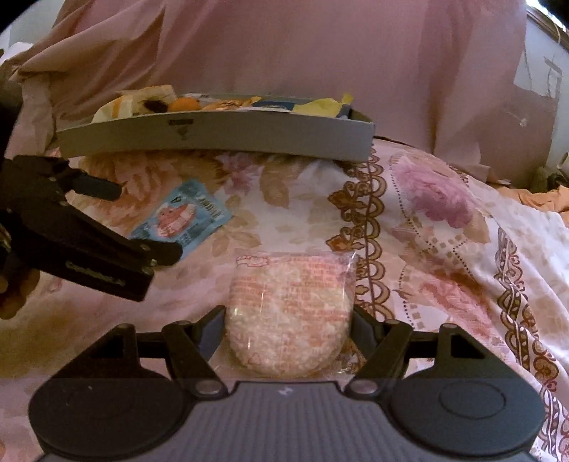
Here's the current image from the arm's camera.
Q: Depth to the point at column 338, row 331, please. No need to be exact.
A: Somewhere near 117 millimeters.
Q: Taking 400 millimeters as the threshold, is the point at column 498, row 282 beyond it from the camera?
A: No.
Q: Camera-to-point at column 168, row 132 range? No need to be exact.
A: 203 millimeters from the camera.
Q: Tell me the distance between the point at column 338, row 331 and the point at column 380, row 162. No need to be exact.
A: Estimated: 184 millimeters.
Q: Does the point at column 189, row 51 or the point at column 407, row 223 sit farther from the camera?
A: It's the point at column 189, row 51.
Q: The point at column 380, row 162 further away than the point at column 413, row 148?
A: No.
Q: How far off is the point at column 498, row 282 from the point at column 407, row 223? No need to be exact.
A: My estimate is 109 millimeters.
